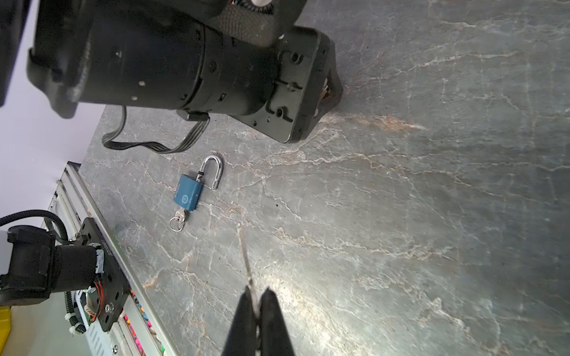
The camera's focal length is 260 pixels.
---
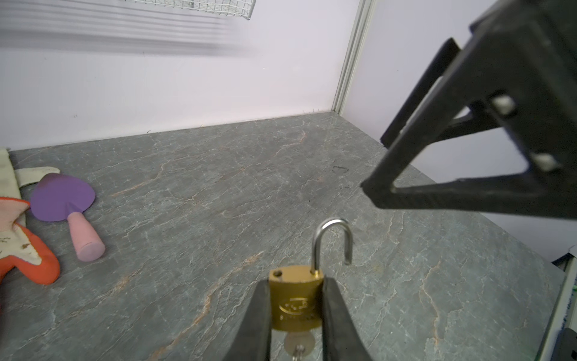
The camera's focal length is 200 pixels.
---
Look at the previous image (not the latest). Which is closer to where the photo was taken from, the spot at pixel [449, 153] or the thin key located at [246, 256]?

The spot at pixel [449, 153].

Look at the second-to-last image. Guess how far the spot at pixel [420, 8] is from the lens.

22.7 cm.

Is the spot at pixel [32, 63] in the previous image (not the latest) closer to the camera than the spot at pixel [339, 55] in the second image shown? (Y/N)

Y.

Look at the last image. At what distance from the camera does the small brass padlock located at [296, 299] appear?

8.1 cm.

